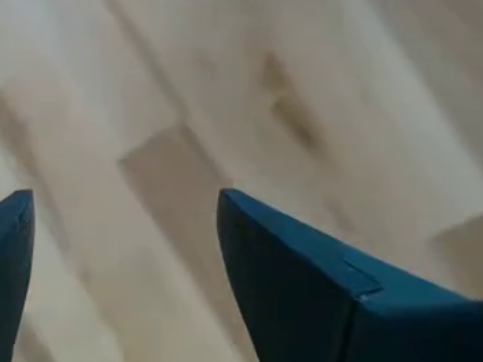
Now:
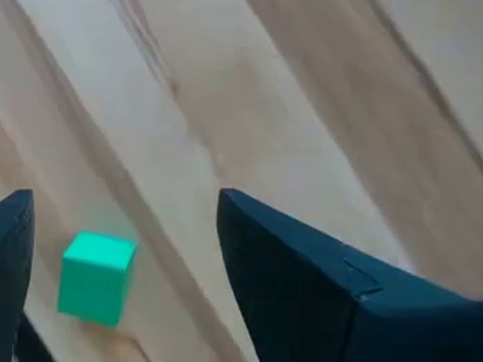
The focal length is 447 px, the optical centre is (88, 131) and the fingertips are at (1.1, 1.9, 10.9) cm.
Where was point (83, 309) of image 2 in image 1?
out of view
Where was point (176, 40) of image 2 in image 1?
[86, 237]
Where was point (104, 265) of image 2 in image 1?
out of view
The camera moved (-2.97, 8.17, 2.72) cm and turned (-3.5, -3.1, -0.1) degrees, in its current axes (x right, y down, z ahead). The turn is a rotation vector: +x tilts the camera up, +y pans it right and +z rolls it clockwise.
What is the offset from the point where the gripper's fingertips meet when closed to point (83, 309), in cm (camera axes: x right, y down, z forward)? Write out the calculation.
In image 1: out of view, so can't triangulate
Estimated depth ≈ 20.5 cm
Right of the camera = (x - centre x) · depth / focal length = (83 - 88) · 20.5 / 447 = -0.2 cm
Down from the camera = (y - centre y) · depth / focal length = (309 - 131) · 20.5 / 447 = 8.2 cm
Offset = (right, down, depth) - fingertips = (-0.2, 8.2, 20.5) - (1.1, 1.9, 10.9) = (-1.3, 6.3, 9.6) cm
Between the fingers? no
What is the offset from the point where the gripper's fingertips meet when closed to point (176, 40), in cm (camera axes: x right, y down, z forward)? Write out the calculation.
In image 1: (86, 237)
Lens distortion: small
With the camera's turn undone = (86, 237) rotated by (3.5, 3.1, 0.1) degrees = (110, 209)
Parallax in y = 209 - 40 = 169 px
Pixels from centre = 209 - 131 = 78 px
Depth = (focal length · move down - pixels from centre · move ahead) / parallax = (447 · 8.17 - 78 · 2.72) / 169 = (3651.99 - 212.16) / 169 = 3439.83 / 169 = 20.4 cm
Right of the camera = (x - centre x) · depth / focal length = (176 - 88) · 20.4 / 447 = 4.0 cm
Down from the camera = (y - centre y) · depth / focal length = (40 - 131) · 20.4 / 447 = -4.2 cm
Offset = (right, down, depth) - fingertips = (4.0, -4.2, 20.4) - (1.1, 1.9, 10.9) = (2.9, -6.1, 9.5) cm
Between the fingers? no
